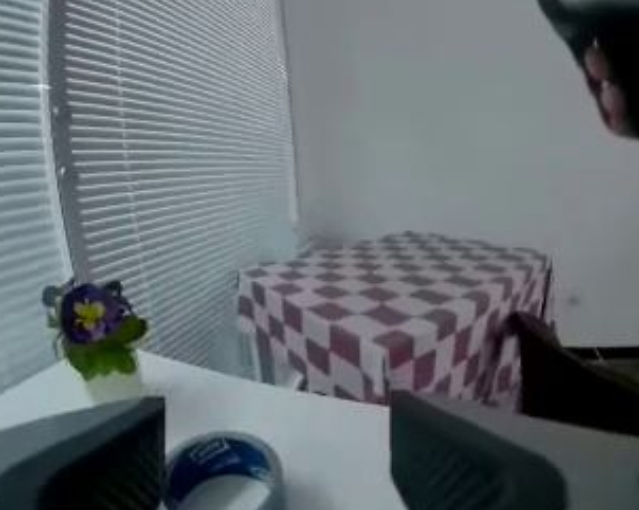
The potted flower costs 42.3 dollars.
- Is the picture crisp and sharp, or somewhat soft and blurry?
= The picture is somewhat soft and blurry.
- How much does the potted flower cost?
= The potted flower costs 42.3 dollars.
- The spot at 231,314 or the tape at 223,498: which one is farther away from the camera?
= spot at 231,314
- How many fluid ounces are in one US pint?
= There are 16 US fluid ounces in one US pint.
- Give an estimate of the distance between the spot at 523,178 and the tape at 223,498. Give it in m.
= 1.471
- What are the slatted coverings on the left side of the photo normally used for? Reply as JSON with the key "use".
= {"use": "blocking or controlling light and giving privacy at a window"}
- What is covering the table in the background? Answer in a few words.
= A checkered tablecloth
